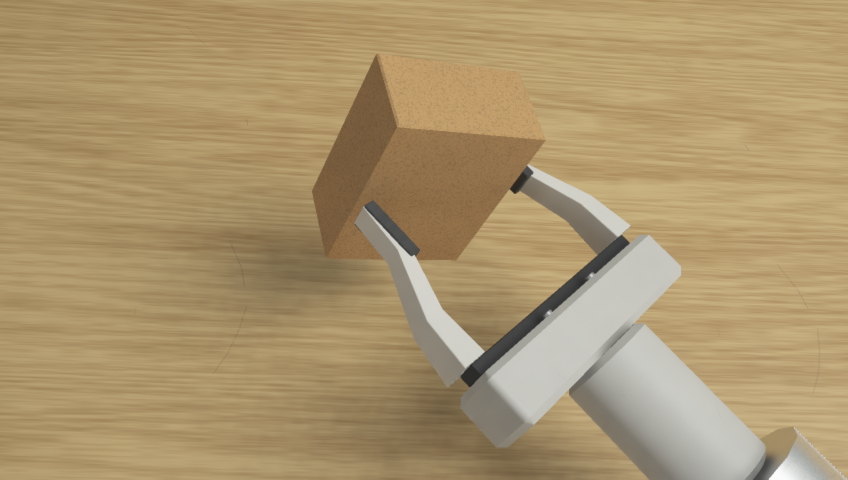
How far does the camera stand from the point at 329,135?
54.2 centimetres

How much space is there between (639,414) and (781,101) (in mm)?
334

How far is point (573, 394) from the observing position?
1.177 feet

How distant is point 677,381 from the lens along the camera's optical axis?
34.5cm

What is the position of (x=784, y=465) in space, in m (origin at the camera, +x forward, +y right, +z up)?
(0.324, 0.134, -0.084)

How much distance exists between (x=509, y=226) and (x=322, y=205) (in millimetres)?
148

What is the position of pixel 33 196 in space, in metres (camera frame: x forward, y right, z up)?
(0.501, -0.225, 0.025)

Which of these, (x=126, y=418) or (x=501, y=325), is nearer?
(x=126, y=418)

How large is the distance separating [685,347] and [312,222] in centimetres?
22.2

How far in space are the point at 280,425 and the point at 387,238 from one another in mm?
140

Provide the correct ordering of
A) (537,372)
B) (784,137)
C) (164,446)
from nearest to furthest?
(537,372)
(164,446)
(784,137)

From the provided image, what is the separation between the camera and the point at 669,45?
0.610 metres

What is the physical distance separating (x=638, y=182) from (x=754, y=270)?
0.086 meters

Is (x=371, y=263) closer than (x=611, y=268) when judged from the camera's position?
No

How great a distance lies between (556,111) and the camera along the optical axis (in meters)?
0.568

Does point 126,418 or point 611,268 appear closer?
point 611,268

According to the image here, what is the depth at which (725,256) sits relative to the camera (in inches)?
20.29

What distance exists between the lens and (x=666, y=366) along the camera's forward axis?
13.67 inches

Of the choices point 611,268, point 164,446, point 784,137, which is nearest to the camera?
point 611,268

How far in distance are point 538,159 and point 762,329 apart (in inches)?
6.51

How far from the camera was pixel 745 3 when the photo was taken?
2.100 feet

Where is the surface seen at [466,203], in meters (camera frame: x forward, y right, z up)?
(0.387, 0.019, 0.016)

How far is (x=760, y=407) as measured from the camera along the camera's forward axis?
46.4 cm
